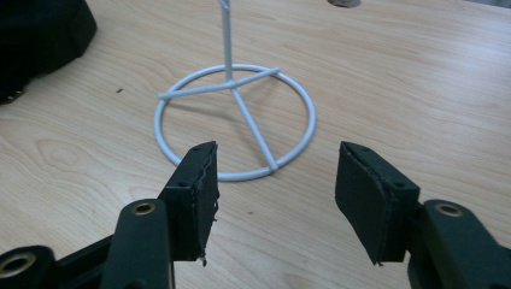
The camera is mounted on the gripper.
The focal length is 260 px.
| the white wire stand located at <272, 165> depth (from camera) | 18.5 cm |
